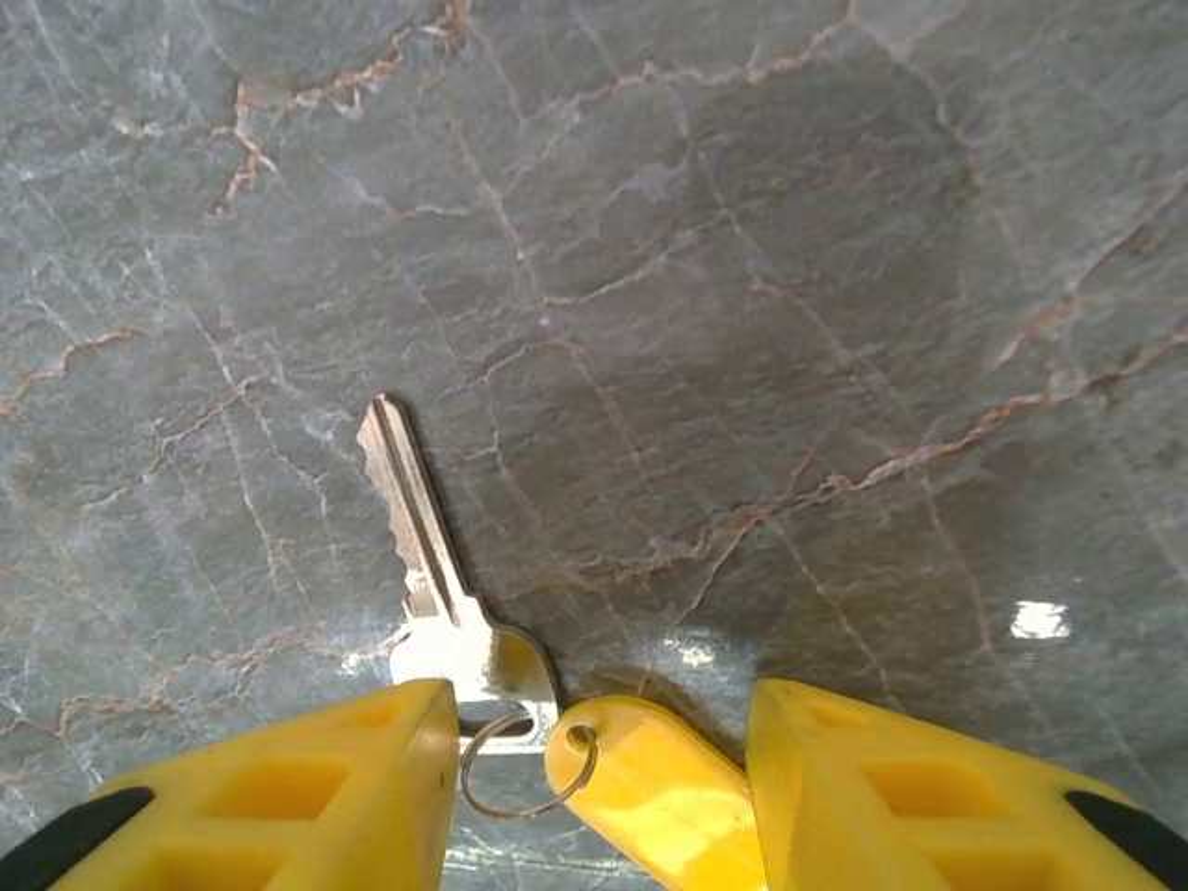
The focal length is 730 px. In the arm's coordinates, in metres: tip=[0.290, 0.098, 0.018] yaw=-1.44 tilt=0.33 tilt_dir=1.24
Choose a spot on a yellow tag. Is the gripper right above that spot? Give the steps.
Yellow tag: pixel (650, 789)
Spot straight below the gripper: (610, 699)
Error right in the picture ≈ 0.006 m
Error up in the picture ≈ -0.013 m
Picture right, in the arm's axes = (cos(yaw), sin(yaw)) = (cos(-1.44), sin(-1.44)) = (0.130, -0.991)
Picture up, in the arm's axes = (-sin(yaw), cos(yaw)) = (0.991, 0.130)
Move = error right · picture right + error up · picture up = 0.006 · (0.130, -0.991) + (-0.013) · (0.991, 0.130) = (-0.012, -0.008) m
New position = tip + move = (0.290, 0.098) + (-0.012, -0.008) = (0.278, 0.090) m
Distance to move = √((-0.012)² + (-0.008)²) = 0.014 m
Lined up (within 0.02 m)? 0.014 < 0.02, so yes
